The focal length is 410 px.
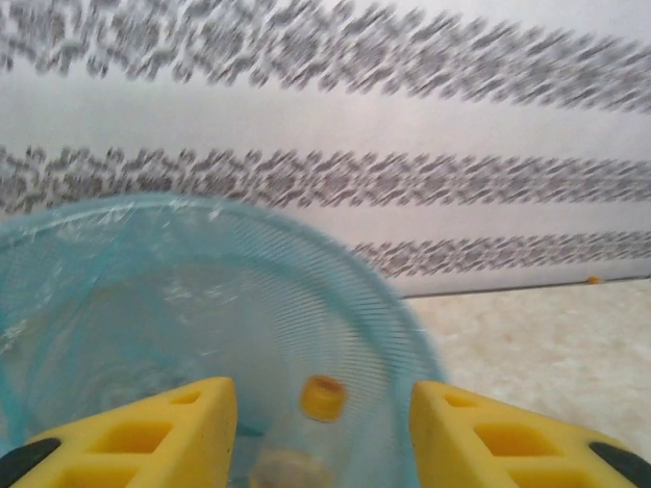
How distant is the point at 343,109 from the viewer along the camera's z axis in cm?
37.6

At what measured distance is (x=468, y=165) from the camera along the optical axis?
0.467 m

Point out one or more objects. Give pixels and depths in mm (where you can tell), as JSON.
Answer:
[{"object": "orange cap", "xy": [324, 396]}, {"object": "bin", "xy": [120, 310], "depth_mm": 269}]

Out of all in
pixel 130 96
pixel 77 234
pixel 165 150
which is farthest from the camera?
pixel 165 150

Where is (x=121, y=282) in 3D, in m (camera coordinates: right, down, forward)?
(-0.132, 0.025, 0.263)

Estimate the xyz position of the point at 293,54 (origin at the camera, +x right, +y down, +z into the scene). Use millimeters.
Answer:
(-26, -152, 329)

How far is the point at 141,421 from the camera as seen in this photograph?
70 millimetres

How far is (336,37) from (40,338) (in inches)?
11.81

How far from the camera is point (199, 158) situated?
0.376 m

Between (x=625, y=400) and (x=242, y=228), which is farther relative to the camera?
(x=625, y=400)

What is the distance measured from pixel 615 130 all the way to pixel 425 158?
23.9 centimetres

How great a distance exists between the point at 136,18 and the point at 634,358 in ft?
2.473

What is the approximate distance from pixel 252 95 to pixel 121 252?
0.173 meters

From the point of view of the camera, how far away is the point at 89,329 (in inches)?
10.33

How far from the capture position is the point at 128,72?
30.7cm

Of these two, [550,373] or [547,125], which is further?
[550,373]

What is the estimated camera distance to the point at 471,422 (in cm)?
7.0

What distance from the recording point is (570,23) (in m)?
0.369
